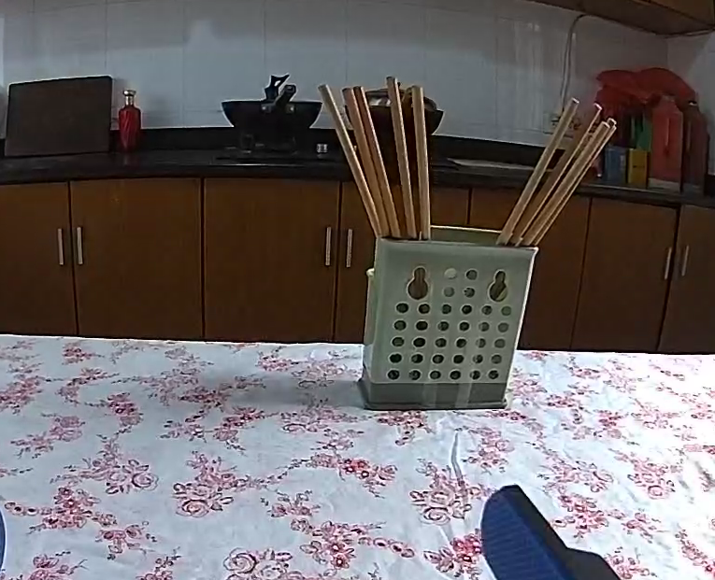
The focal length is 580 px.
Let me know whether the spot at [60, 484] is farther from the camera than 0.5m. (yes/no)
no
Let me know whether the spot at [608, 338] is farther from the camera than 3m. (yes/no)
no
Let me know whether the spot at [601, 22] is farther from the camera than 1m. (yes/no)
yes
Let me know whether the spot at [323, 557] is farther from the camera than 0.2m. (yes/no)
yes
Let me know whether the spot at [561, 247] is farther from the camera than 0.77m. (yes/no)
yes
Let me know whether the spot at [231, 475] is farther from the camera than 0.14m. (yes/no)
yes
